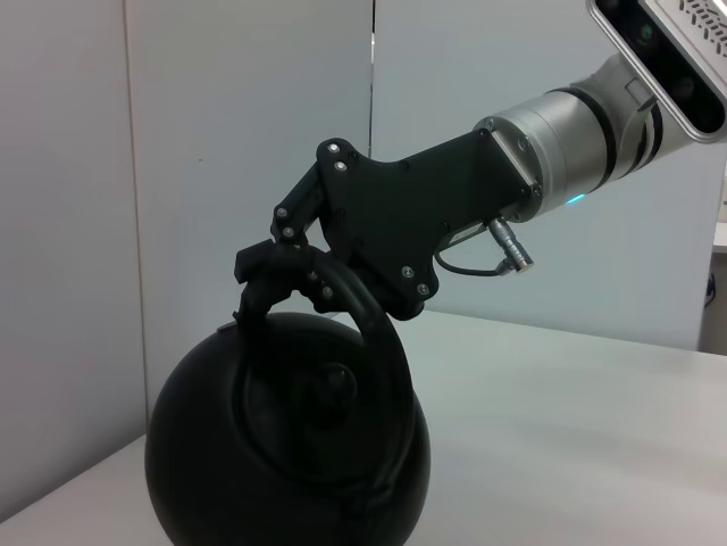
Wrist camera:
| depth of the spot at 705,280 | 30.6 in |
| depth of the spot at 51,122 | 18.1 in |
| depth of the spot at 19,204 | 17.6 in |
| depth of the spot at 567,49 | 30.9 in |
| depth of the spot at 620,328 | 32.4 in |
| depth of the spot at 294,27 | 28.1 in |
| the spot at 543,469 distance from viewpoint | 20.7 in |
